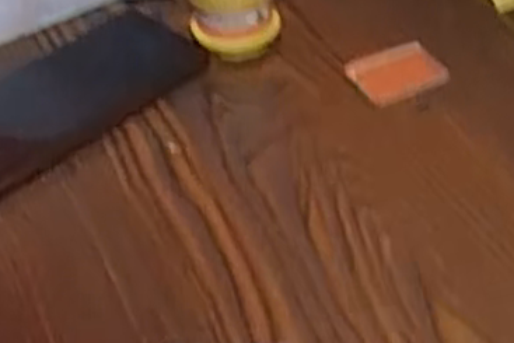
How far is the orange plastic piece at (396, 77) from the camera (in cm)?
55.8
